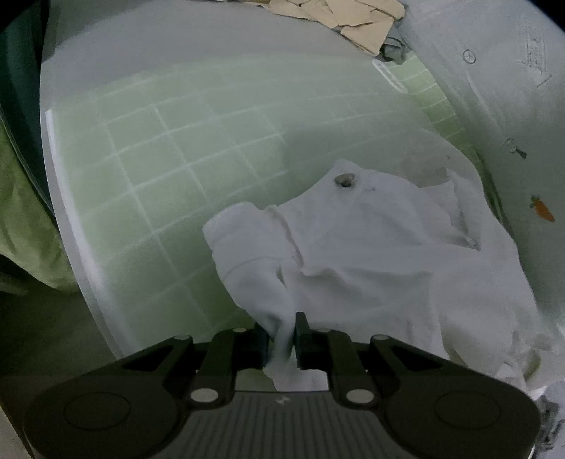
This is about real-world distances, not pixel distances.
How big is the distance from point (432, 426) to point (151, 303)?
158 mm

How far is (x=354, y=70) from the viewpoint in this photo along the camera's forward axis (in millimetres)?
344

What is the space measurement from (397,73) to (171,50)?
1.488 ft

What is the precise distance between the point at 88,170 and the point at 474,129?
0.639 m

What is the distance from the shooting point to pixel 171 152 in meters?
0.182

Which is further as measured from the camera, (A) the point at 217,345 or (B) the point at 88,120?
(B) the point at 88,120

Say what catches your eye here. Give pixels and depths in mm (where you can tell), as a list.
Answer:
- clear oval ring (388,76)
- beige cloth (338,13)
- green grid mat (169,169): 178 mm
- white garment (371,254)
- olive cloth (21,219)
- small button (345,180)

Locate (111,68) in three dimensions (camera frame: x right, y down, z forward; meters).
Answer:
(-0.171, -0.186, 0.175)

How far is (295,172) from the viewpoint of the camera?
22.5 centimetres

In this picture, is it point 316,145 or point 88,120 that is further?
point 316,145

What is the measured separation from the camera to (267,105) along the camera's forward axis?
0.236 m

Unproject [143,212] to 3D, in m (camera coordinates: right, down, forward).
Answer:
(-0.094, -0.027, 0.162)

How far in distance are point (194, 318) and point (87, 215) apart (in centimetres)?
10.5

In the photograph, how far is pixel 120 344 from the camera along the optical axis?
5.44 inches

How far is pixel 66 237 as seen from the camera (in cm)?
13.6

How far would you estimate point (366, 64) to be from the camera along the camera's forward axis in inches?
14.83

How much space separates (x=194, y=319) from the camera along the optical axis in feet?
0.524

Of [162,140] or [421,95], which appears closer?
[162,140]
